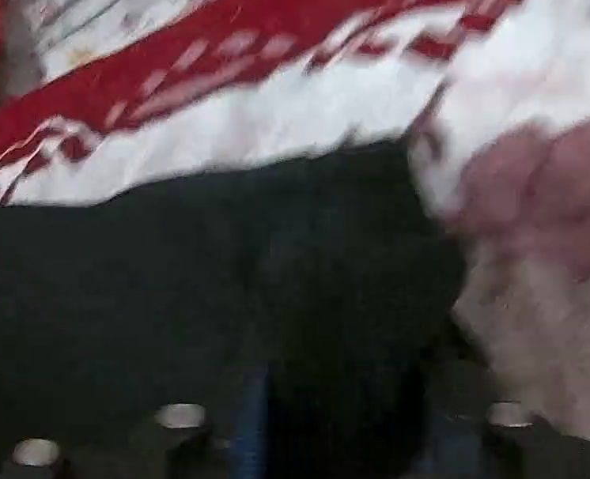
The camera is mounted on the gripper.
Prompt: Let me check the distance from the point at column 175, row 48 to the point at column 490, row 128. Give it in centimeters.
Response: 22.1cm

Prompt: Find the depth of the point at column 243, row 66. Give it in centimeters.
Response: 26.0cm

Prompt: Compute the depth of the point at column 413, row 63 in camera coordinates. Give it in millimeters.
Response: 216mm

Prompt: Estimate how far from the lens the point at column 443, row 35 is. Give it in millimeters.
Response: 222mm

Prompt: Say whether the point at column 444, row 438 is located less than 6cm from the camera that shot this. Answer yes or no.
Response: No

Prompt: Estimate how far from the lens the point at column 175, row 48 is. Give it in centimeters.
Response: 30.7cm

